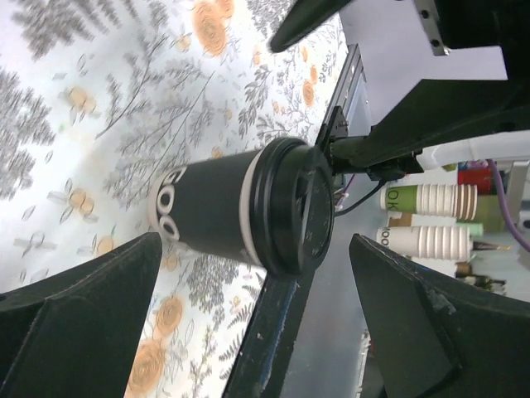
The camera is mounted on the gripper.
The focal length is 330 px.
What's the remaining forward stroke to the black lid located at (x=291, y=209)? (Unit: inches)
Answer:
0.9
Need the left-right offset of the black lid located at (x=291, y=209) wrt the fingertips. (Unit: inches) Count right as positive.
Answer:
+0.7
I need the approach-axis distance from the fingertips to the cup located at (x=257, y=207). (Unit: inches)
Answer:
1.0
